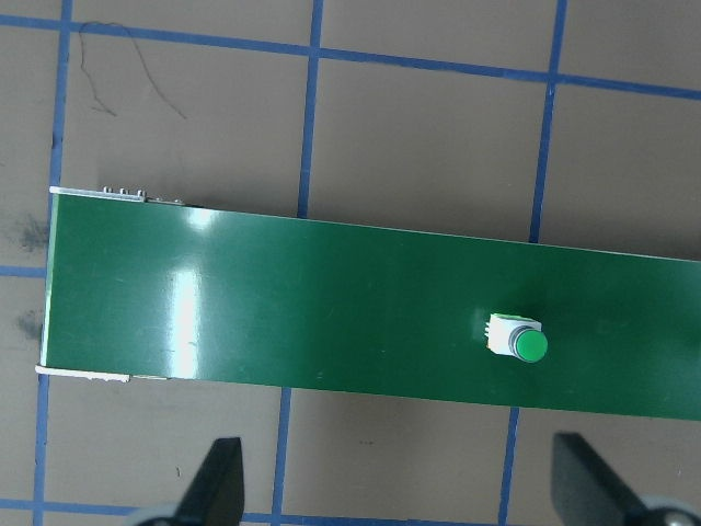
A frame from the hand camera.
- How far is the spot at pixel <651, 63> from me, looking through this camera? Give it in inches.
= 20.6
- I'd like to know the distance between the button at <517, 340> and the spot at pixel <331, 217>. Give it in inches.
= 8.5
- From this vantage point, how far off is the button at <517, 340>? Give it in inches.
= 15.9
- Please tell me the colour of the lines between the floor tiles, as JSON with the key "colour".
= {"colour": "blue"}
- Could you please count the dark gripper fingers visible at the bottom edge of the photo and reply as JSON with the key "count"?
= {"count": 2}
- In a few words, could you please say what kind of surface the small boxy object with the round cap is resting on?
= A long, smooth green surface
